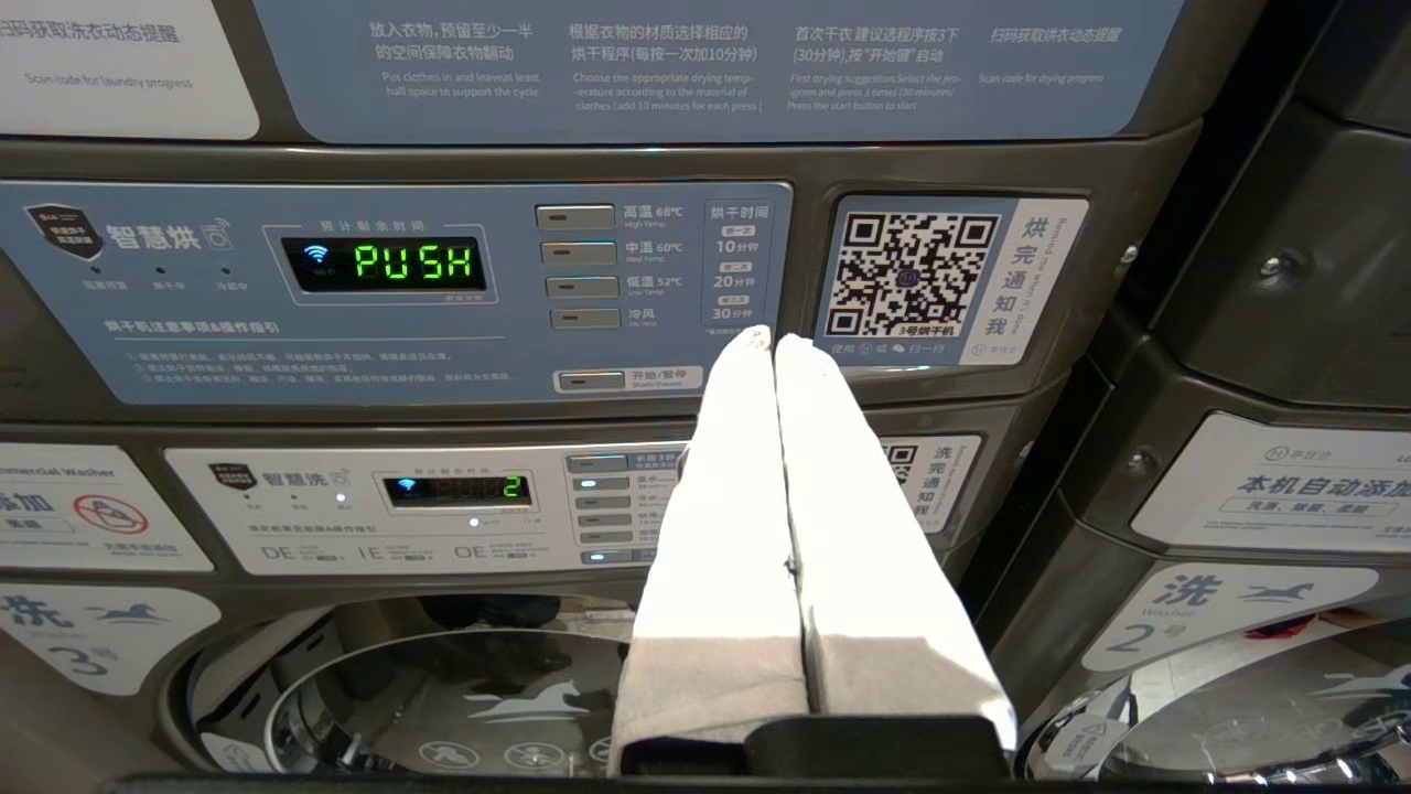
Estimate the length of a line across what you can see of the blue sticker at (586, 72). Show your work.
Actual size: about 28.3 cm
Endpoints: (280, 72), (1151, 72)
Size in pixels = 1151 - 280 = 871 px
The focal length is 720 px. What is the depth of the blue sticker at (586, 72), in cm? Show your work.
Depth = focal length * actual size / size in pixels = 720 * 28.3 / 871 = 23.4 cm
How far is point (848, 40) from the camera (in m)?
0.22
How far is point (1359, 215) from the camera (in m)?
0.30
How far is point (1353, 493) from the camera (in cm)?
40.8
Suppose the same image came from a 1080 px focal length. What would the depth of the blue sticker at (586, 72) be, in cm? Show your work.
Depth = focal length * actual size / size in pixels = 1080 * 28.3 / 871 = 35.1 cm
